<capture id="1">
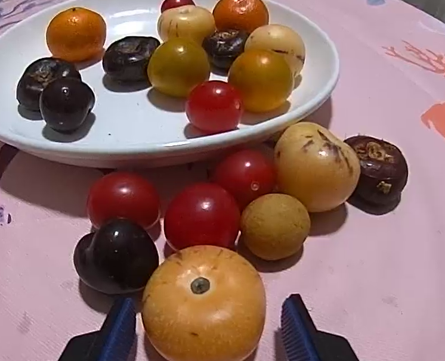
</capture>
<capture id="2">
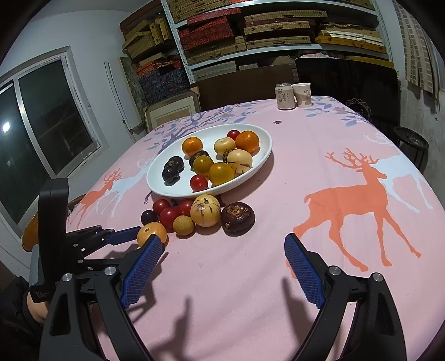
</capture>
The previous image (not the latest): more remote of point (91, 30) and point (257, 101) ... Point (91, 30)
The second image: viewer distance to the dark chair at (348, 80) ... 85.2 cm
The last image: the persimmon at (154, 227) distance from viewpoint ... 20.9 cm
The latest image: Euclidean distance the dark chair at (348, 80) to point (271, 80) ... 64.6 cm
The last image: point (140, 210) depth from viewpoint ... 29.6 cm
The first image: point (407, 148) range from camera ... 21.6 cm
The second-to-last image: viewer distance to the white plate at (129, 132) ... 20.0 cm
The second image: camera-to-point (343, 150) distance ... 26.5 cm
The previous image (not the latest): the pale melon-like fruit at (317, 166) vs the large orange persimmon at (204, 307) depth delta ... 4.3 cm
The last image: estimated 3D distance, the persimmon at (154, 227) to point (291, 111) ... 53.6 cm
